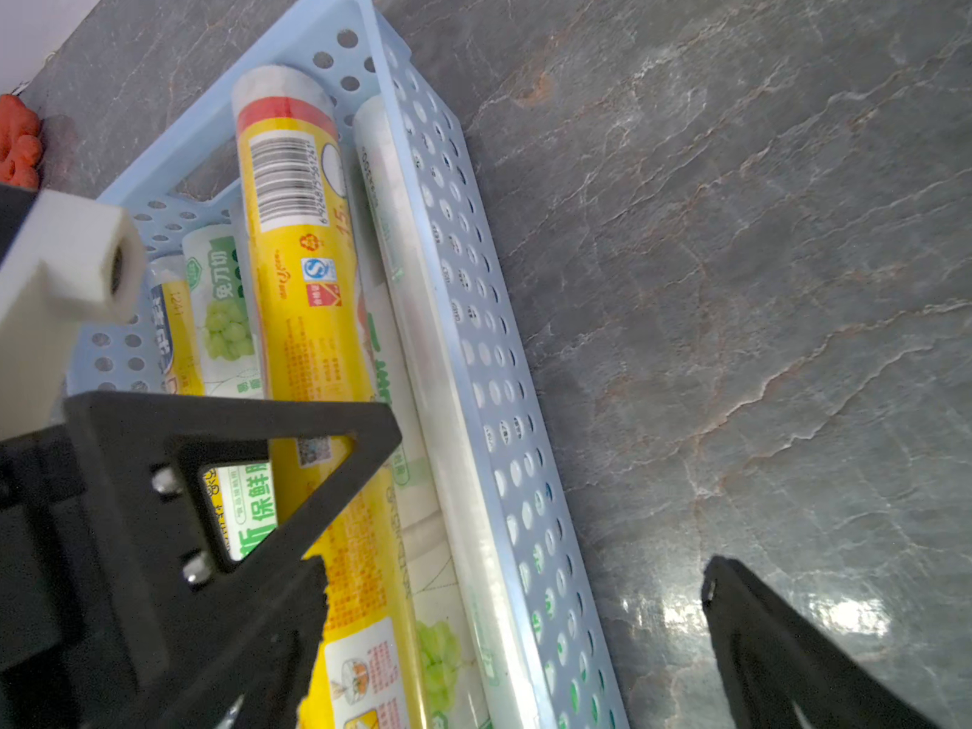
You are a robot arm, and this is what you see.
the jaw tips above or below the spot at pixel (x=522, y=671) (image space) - above
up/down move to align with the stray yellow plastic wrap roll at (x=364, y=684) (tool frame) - down: 2.1 in
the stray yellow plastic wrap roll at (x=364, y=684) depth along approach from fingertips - 0.3 in
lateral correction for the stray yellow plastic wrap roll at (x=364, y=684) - left: 1.8 in
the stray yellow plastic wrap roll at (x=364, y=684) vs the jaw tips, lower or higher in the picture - lower
